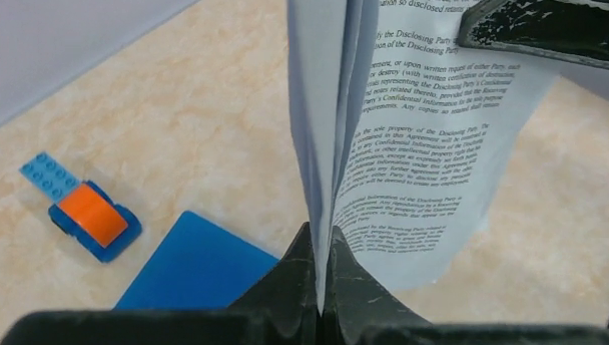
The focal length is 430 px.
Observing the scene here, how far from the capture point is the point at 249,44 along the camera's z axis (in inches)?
25.83

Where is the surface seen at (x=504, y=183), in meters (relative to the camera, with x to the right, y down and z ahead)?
(0.253, 0.013, 0.538)

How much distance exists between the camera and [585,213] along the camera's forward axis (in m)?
0.52

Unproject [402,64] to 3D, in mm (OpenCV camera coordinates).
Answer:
(41, -45, 182)

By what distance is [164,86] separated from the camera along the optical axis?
606mm

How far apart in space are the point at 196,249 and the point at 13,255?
0.647 ft

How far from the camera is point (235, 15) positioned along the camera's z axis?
2.265 ft

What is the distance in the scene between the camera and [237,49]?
0.65 m

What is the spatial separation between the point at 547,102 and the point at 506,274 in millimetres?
286

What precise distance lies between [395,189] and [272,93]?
15.82 inches

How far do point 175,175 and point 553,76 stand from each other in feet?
1.41

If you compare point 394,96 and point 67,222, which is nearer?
point 394,96

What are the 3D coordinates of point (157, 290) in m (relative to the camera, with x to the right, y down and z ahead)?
(-0.152, 0.122, 0.450)

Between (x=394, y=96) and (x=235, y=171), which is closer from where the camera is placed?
(x=394, y=96)

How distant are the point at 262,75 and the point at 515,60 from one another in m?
0.46

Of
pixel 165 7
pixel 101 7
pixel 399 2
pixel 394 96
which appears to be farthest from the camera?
pixel 165 7

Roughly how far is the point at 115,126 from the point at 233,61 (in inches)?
7.38

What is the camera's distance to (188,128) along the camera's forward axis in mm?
569

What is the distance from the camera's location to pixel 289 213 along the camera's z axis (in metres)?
0.51

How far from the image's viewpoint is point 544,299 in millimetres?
460

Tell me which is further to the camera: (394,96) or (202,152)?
(202,152)

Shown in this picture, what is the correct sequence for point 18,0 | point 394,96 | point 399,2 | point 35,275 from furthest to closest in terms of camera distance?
1. point 18,0
2. point 35,275
3. point 394,96
4. point 399,2

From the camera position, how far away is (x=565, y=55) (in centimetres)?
18.8
